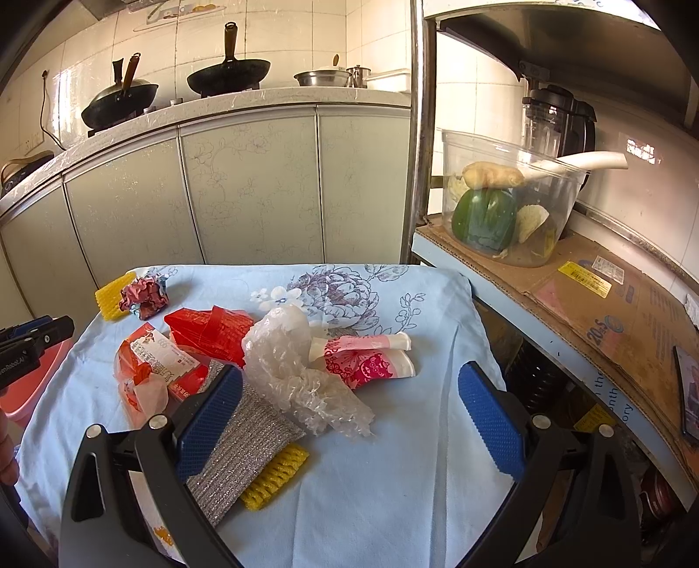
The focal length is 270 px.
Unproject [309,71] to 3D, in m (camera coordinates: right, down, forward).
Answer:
(-0.136, -0.705, 0.653)

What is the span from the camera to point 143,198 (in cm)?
53.7

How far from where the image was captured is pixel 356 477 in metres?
0.153

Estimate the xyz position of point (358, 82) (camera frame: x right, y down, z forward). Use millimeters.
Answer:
(30, -811, 827)

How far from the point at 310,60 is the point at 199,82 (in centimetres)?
63.7

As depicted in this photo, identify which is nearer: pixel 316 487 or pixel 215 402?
pixel 215 402

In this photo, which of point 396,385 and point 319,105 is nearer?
point 396,385

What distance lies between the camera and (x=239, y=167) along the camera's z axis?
64.2 centimetres

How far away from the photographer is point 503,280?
0.284 m

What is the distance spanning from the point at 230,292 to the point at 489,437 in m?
0.326

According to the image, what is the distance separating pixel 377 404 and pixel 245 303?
0.201 metres

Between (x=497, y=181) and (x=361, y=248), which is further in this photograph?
(x=361, y=248)

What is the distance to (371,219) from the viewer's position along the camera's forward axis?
94.5 centimetres

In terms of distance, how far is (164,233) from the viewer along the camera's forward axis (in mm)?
621

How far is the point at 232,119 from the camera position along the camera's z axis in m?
0.556

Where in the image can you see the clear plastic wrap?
(298, 376)

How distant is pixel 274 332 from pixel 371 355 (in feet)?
0.285

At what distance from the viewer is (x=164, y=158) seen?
518 millimetres
